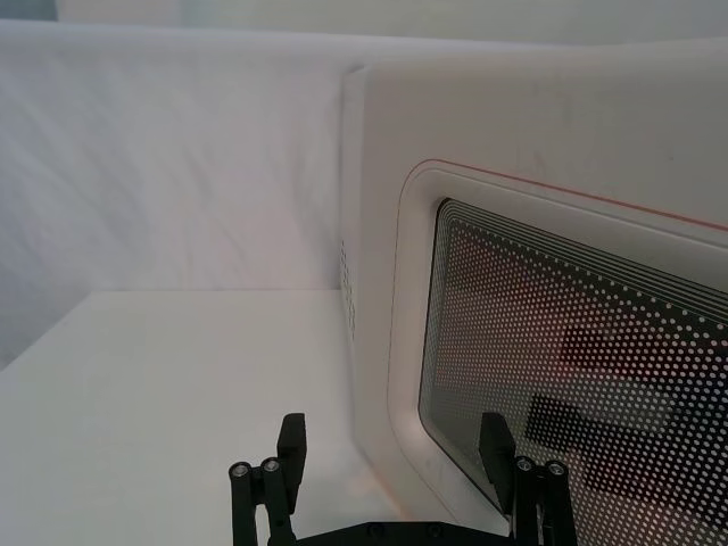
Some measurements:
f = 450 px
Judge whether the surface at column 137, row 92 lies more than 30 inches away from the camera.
no
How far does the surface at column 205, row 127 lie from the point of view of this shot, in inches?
19.5 inches
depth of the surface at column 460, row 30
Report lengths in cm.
58.0 centimetres
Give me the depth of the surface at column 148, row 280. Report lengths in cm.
55.7 centimetres
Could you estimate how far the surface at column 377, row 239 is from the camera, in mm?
255 millimetres
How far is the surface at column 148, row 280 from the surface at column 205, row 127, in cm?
20.3 centimetres
